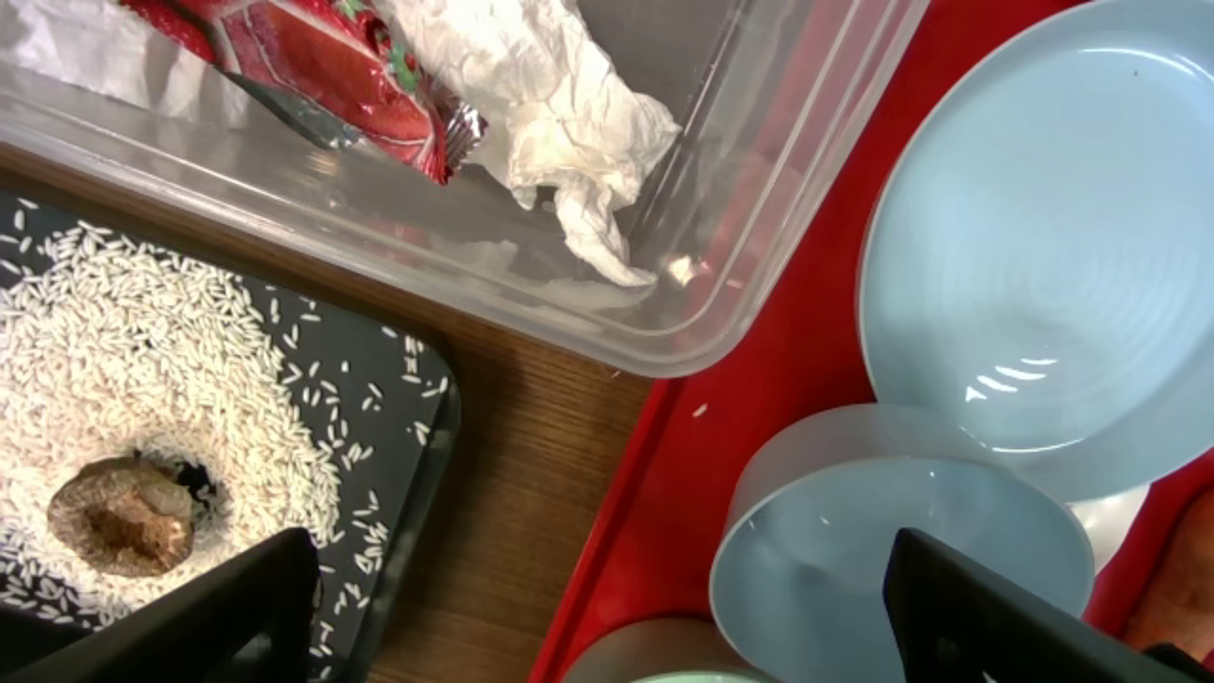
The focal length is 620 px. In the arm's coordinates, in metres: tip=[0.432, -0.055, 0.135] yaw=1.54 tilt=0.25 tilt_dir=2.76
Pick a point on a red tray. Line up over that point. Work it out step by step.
Red tray: at (790, 376)
Going straight down, the gripper lands at: (573, 347)
Offset right in the picture ≈ 0.085 m
Offset up in the picture ≈ -0.011 m
Picture right, in the arm's axes = (cos(yaw), sin(yaw)) = (cos(1.54), sin(1.54)) = (0.031, 1.000)
Picture up, in the arm's axes = (-sin(yaw), cos(yaw)) = (-1.000, 0.031)
Move = offset right × picture right + offset up × picture up = 0.085 × (0.031, 1.000) + (-0.011) × (-1.000, 0.031) = (0.014, 0.085) m
Goal = tip + move = (0.432, -0.055) + (0.014, 0.085) = (0.446, 0.030) m
Length of the move = √(0.014² + 0.085²) = 0.086 m
Lined up before the move (within 0.02 m)? 0.086 ≥ 0.02, so no
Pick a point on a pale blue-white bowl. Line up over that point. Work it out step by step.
Pale blue-white bowl: at (917, 484)
Going straight down, the gripper lands at: (573, 347)
Offset right in the picture ≈ 0.139 m
Offset up in the picture ≈ -0.055 m
Picture right, in the arm's axes = (cos(yaw), sin(yaw)) = (cos(1.54), sin(1.54)) = (0.031, 1.000)
Picture up, in the arm's axes = (-sin(yaw), cos(yaw)) = (-1.000, 0.031)
Move = offset right × picture right + offset up × picture up = 0.139 × (0.031, 1.000) + (-0.055) × (-1.000, 0.031) = (0.059, 0.137) m
Goal = tip + move = (0.432, -0.055) + (0.059, 0.137) = (0.491, 0.082) m
Length of the move = √(0.059² + 0.137²) = 0.149 m
Lined up before the move (within 0.02 m)? 0.149 ≥ 0.02, so no
